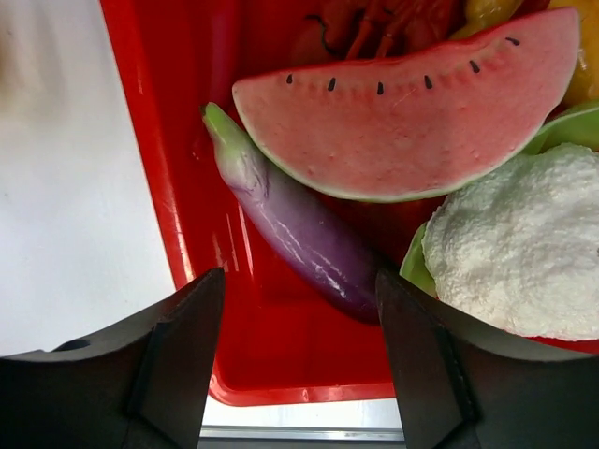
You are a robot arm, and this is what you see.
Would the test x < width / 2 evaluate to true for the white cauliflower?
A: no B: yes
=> A
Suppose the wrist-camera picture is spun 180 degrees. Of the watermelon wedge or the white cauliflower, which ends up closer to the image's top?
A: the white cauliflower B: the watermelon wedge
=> A
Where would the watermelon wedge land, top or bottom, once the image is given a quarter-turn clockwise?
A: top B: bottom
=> B
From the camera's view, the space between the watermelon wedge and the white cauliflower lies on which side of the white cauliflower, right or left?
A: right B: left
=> B
